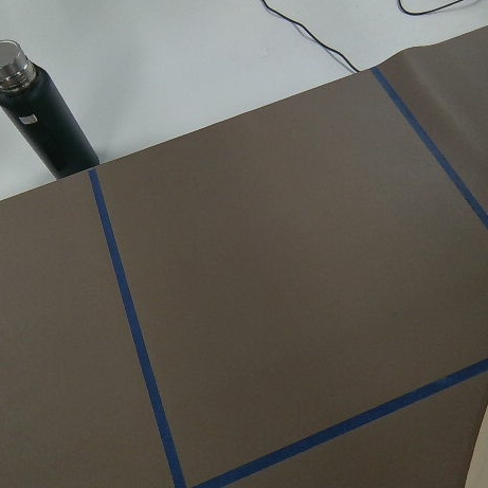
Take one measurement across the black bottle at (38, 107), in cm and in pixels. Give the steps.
Real size ≈ 6.7 cm
Opposite edges: (15, 125), (58, 93)
Apparent size = √((58 − 15)² + (125 − 93)²) = 54 px
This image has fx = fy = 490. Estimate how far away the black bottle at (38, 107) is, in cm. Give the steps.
Depth = focal length × real size / apparent size = 490 × 6.7 / 54 = 60.8 cm
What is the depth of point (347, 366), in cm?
48.7
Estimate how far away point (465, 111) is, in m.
0.622
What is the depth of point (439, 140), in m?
0.605
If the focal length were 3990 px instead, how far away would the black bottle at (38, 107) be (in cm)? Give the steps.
Depth = focal length × real size / apparent size = 3990 × 6.7 / 54 = 495.1 cm
